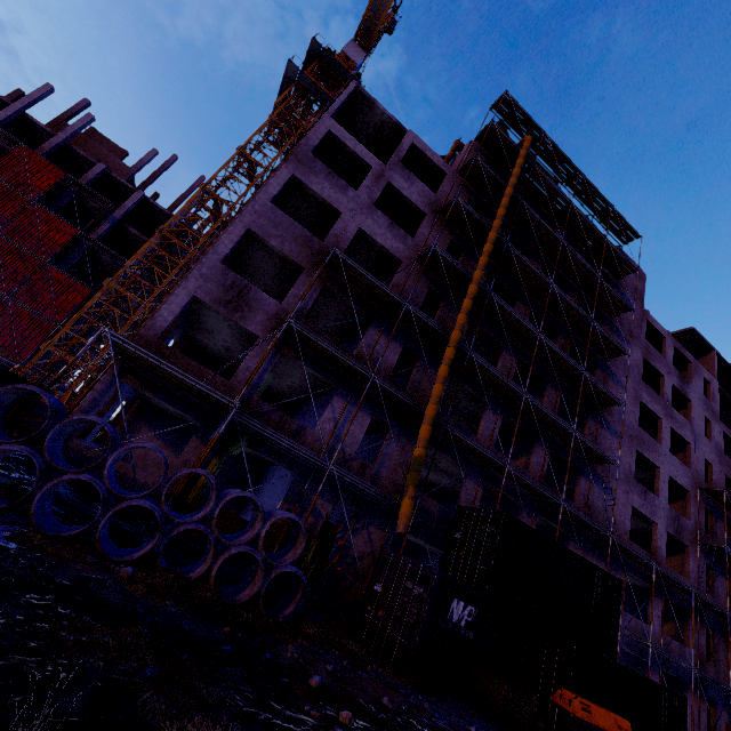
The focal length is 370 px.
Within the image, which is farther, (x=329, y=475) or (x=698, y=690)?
(x=698, y=690)

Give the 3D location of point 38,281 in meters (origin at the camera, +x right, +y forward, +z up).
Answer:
(-28.40, 31.72, 7.29)

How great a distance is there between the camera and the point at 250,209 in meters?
16.1

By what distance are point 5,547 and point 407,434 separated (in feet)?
44.6

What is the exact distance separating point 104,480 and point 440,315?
16.2 metres

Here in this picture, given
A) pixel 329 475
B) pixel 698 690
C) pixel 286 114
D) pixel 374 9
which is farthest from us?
pixel 374 9

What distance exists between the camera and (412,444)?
17.1m

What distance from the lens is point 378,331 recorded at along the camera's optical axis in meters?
17.7

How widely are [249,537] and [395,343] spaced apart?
11387 mm

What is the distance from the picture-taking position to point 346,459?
50.5 feet

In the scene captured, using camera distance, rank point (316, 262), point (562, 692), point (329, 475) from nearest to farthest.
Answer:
point (562, 692) → point (329, 475) → point (316, 262)

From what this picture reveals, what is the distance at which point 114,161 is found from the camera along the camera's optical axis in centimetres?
4097

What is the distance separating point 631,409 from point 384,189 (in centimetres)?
2301

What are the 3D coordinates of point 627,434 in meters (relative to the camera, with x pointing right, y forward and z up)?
(18.17, 25.33, -4.79)

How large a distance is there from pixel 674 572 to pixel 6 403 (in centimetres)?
3490

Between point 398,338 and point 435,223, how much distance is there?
8103 millimetres

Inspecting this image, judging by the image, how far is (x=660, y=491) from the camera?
2555 centimetres

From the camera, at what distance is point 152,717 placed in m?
3.54

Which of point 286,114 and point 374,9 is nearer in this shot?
point 286,114

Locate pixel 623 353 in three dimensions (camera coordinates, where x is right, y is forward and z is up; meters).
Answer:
(17.53, 24.88, 0.82)

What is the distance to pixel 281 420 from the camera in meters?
14.5

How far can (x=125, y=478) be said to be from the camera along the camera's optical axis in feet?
38.6
